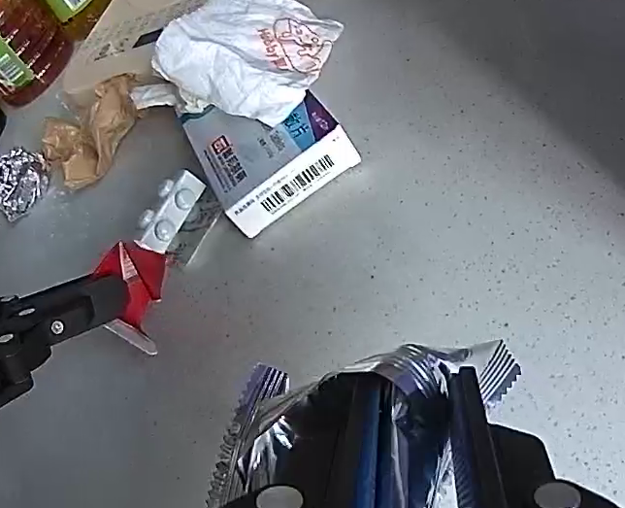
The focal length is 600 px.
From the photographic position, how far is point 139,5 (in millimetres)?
416

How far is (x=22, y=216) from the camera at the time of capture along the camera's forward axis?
38.5 centimetres

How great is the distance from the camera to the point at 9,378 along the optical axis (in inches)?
6.56

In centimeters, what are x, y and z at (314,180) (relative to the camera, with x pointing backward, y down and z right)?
(-26.8, -3.3, 0.1)

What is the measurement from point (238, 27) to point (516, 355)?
0.688ft

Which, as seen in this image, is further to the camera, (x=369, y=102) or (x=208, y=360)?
(x=369, y=102)

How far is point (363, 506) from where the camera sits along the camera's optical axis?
7.9 centimetres

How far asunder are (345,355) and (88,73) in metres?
0.29

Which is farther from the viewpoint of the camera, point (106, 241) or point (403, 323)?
point (106, 241)

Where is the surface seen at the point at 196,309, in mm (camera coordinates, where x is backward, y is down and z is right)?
(-273, 26, -54)

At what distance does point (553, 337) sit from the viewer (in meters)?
0.19

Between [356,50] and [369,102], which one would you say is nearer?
[369,102]

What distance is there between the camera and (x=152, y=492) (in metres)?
0.24

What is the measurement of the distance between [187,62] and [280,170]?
0.07 metres

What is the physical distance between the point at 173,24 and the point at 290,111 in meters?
0.07

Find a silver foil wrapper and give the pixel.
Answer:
(401, 423)

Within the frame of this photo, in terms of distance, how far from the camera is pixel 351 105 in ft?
0.97

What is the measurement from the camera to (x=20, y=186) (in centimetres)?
37.0
